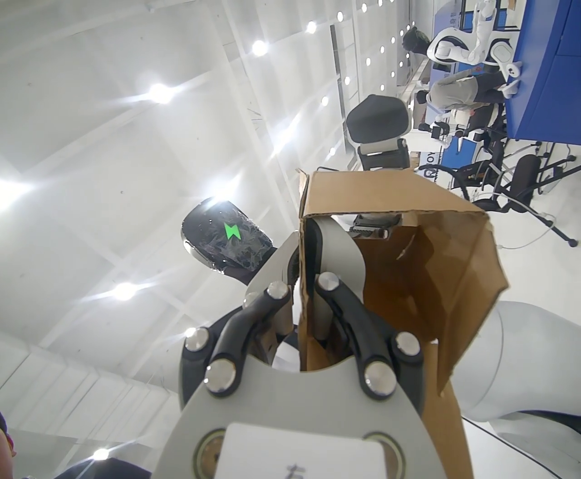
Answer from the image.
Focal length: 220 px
Seen from the camera, of pixel (118, 13) and pixel (197, 242) the further one is pixel (118, 13).
Of pixel (486, 326) and pixel (372, 341), the lower depth value goes to pixel (372, 341).
The distance from the camera to pixel (394, 347) comes out to 7 cm.
The distance from the camera to pixel (391, 350) comes out to 7 cm.
